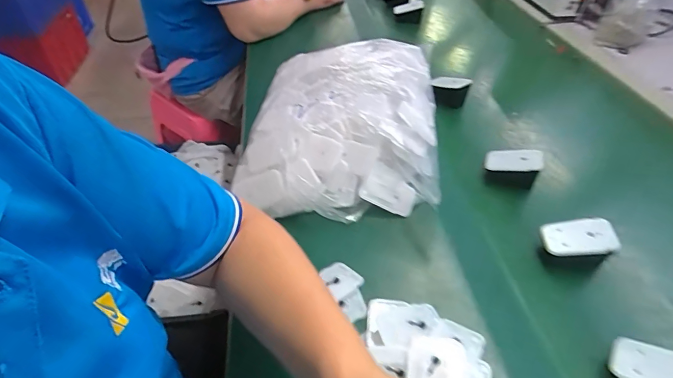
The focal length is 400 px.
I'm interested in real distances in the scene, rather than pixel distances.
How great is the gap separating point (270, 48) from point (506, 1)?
672 millimetres

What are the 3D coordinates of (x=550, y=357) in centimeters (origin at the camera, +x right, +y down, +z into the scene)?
(20.2, 15.9, 37.9)

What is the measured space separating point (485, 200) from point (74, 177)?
472mm

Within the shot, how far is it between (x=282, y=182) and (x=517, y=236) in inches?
11.36

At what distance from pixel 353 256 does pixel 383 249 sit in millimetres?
39

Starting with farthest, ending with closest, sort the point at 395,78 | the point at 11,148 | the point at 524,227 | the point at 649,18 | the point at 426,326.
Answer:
1. the point at 649,18
2. the point at 395,78
3. the point at 524,227
4. the point at 426,326
5. the point at 11,148

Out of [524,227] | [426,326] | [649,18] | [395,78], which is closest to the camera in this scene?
[426,326]

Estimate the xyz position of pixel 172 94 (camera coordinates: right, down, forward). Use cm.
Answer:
(-41.4, -23.8, 101.0)

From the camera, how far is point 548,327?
0.401 metres

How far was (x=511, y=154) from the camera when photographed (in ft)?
1.794

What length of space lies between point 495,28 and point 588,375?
906 millimetres

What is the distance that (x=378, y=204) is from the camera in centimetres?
50.3

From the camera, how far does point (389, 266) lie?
1.480 ft

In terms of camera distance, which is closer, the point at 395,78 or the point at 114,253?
the point at 114,253

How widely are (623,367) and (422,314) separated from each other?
0.173 meters

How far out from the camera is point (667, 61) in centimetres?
88.7

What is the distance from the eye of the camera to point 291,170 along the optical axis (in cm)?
47.8

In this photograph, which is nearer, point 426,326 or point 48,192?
point 48,192

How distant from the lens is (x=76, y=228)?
0.747 feet

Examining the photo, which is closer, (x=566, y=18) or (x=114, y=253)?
(x=114, y=253)

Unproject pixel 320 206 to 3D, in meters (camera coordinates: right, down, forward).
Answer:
(-0.019, 0.021, 0.485)

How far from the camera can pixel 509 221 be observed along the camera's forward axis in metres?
0.507

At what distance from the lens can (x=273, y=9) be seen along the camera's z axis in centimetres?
87.3
